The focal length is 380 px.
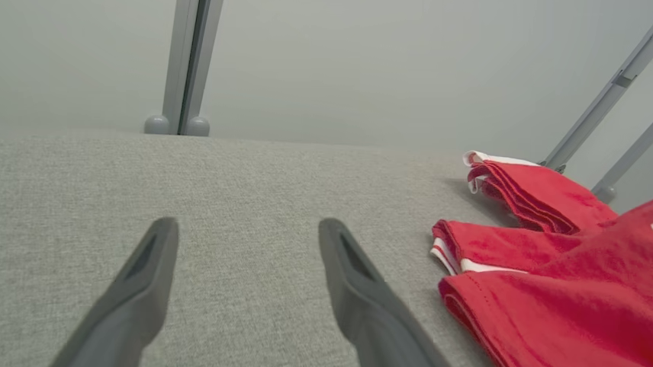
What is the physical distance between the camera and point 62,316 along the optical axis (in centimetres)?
14.2

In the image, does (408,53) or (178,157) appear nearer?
(178,157)

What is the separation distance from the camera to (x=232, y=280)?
0.639 feet

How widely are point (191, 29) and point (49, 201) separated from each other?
0.416 meters

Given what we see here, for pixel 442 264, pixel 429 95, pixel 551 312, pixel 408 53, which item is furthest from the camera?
pixel 429 95

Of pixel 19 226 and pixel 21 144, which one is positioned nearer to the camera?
pixel 19 226

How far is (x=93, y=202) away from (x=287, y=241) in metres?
0.124

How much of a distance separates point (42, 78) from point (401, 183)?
496mm

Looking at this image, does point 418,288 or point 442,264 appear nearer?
point 418,288

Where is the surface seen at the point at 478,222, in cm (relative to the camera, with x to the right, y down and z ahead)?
(13.5, 3.6, 35.9)

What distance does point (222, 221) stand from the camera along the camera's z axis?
234 mm

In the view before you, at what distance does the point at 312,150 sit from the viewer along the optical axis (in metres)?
0.398

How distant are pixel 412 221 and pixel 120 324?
277 mm

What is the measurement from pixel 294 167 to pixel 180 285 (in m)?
0.180

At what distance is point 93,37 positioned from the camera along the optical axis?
0.468m

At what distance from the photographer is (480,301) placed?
8.78 inches

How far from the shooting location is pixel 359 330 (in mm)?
78

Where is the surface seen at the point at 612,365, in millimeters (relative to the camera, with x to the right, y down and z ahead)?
(148, 95, 208)

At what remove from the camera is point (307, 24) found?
24.29 inches

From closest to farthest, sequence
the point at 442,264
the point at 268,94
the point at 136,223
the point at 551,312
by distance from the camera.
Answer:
the point at 136,223 → the point at 551,312 → the point at 442,264 → the point at 268,94

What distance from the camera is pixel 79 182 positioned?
22.0 centimetres

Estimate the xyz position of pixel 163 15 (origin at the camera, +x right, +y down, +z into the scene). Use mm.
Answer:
(-227, -238, 500)

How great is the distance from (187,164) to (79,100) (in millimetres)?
355
